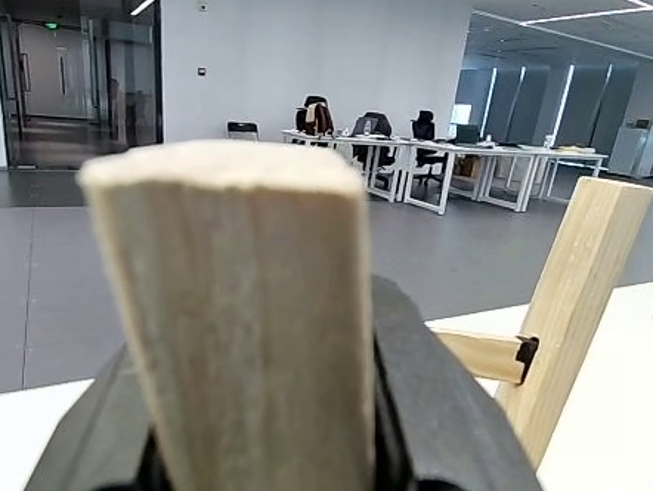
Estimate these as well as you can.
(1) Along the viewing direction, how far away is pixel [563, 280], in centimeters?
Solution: Close to 21.0 cm.
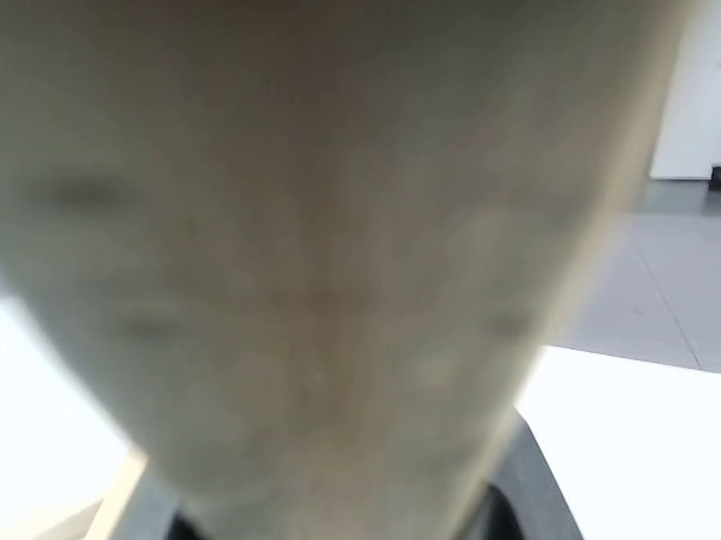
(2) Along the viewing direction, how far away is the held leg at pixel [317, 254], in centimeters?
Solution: Close to 4.4 cm.
